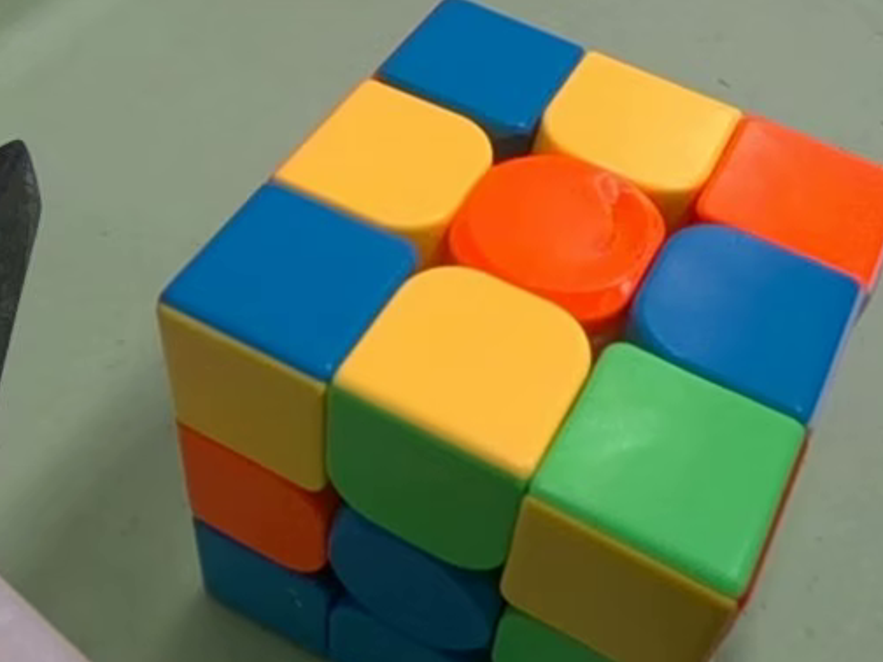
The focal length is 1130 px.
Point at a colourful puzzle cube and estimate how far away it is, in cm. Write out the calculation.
Position in the image: (508, 321)
Endpoints: (223, 228), (781, 507)
Size in pixels = √((781 − 223)² + (507 − 228)²) = 624 px
Real size ≈ 4.7 cm
Distance = focal length × real size / size in pixels = 1130 × 4.7 / 624 = 8.5 cm
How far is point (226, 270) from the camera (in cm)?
9.0
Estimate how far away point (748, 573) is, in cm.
7.6
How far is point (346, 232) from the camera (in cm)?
9.2
